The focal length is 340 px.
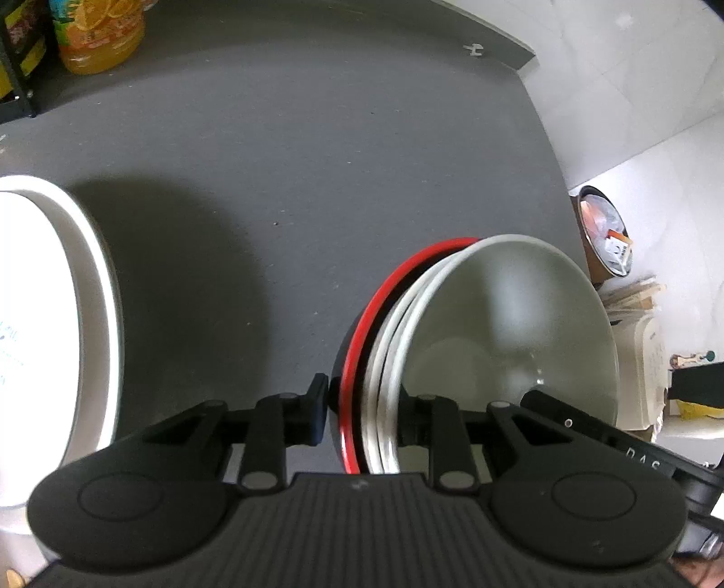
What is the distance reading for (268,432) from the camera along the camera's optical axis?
0.079 m

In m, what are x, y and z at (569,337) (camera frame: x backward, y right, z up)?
(-0.175, 0.127, -0.021)

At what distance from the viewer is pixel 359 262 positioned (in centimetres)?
23.2

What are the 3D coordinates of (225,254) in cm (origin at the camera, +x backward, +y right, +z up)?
(-19.8, -8.5, 3.0)

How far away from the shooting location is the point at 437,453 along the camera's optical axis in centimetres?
7.0

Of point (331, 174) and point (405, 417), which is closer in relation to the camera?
point (405, 417)

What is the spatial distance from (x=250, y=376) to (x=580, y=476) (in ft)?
0.587

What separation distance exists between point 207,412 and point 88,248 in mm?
113

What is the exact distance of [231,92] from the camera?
217 mm

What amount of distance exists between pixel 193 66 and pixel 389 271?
0.803 ft

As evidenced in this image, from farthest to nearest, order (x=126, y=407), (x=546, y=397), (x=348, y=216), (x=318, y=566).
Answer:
1. (x=348, y=216)
2. (x=546, y=397)
3. (x=126, y=407)
4. (x=318, y=566)

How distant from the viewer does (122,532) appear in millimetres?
36

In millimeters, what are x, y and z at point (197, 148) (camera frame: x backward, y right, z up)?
(-200, -115, 109)

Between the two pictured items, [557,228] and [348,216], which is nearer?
[348,216]

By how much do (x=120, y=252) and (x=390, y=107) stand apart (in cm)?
25.6

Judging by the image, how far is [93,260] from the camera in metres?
0.125

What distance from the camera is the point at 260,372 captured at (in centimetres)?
19.4

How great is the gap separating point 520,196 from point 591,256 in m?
0.434

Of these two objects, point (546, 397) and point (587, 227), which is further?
point (587, 227)

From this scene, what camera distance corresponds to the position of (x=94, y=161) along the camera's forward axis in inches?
6.60

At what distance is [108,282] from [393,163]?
0.225 metres

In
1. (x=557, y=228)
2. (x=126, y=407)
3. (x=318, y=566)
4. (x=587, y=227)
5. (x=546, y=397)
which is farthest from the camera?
(x=587, y=227)

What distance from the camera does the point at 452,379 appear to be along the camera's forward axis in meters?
0.197
